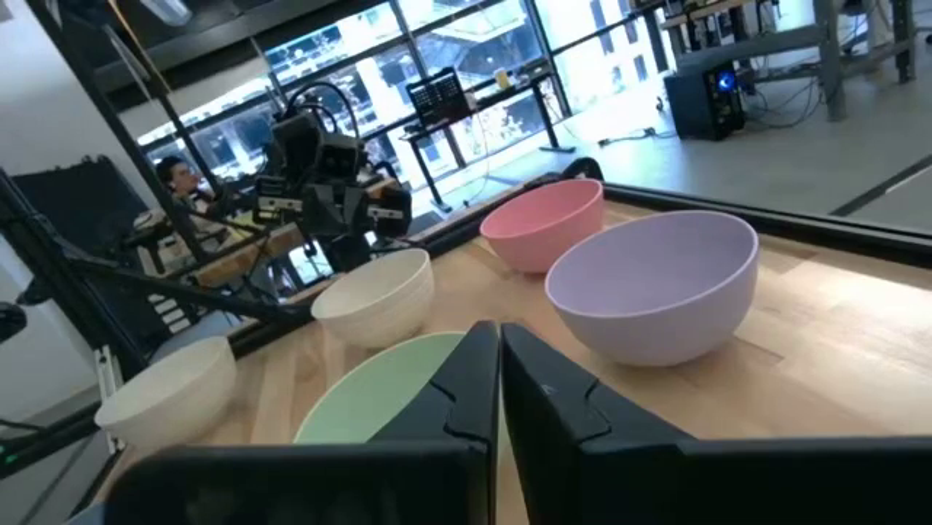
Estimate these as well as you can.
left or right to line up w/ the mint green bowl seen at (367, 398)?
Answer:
Confirmed: left.
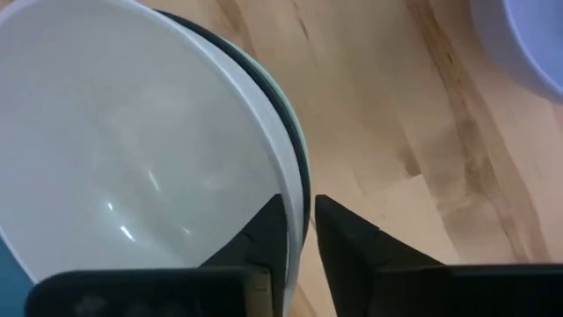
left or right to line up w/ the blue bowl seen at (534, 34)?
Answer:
Confirmed: right.
